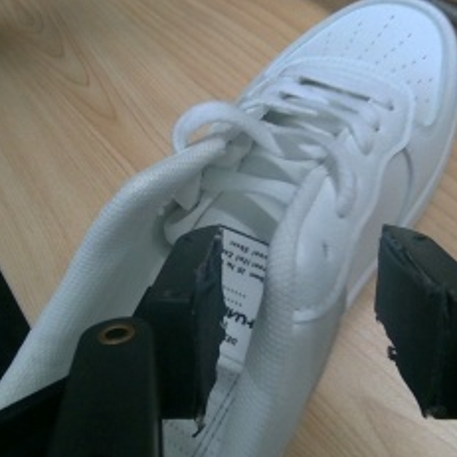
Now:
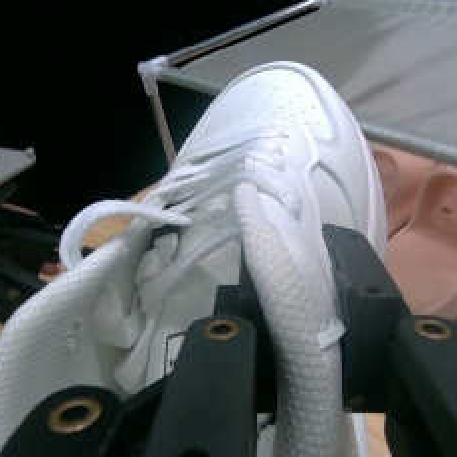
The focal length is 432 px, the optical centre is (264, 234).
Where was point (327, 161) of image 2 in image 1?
moved
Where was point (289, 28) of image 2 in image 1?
out of view
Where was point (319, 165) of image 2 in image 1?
moved
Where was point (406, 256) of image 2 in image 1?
out of view
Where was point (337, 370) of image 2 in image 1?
moved
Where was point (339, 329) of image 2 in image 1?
moved
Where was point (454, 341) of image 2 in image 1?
on the gripper
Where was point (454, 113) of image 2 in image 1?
out of view
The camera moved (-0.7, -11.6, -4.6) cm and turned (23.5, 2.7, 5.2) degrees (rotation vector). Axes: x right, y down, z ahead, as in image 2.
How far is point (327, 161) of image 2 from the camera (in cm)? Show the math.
In image 1: it moved, so can't triangulate
Depth by eye: about 14.5 cm
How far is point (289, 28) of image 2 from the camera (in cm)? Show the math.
In image 1: out of view, so can't triangulate
Depth by eye: about 45.1 cm
